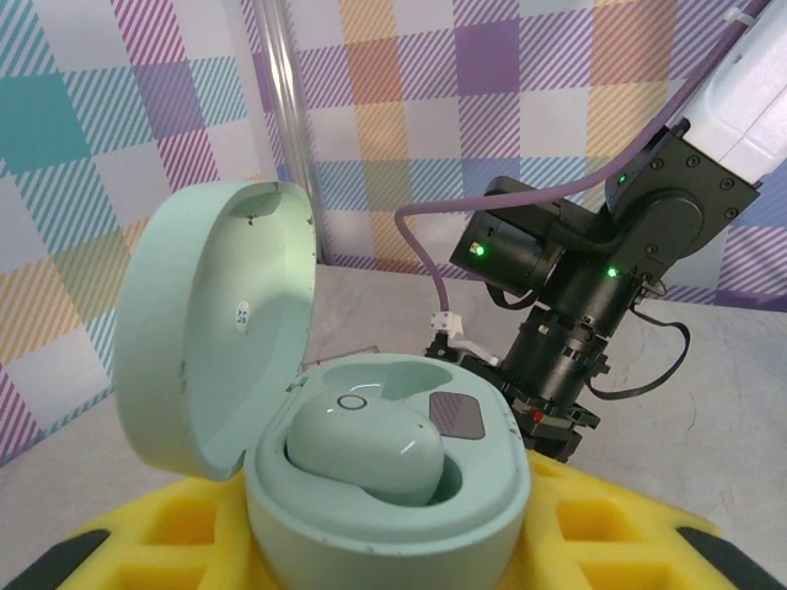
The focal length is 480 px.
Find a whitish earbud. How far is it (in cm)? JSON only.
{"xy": [370, 443], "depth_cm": 7.0}
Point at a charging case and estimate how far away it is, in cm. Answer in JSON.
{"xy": [176, 343], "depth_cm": 6.5}
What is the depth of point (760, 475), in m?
0.362
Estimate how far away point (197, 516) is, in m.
0.075
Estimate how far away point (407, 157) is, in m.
0.768
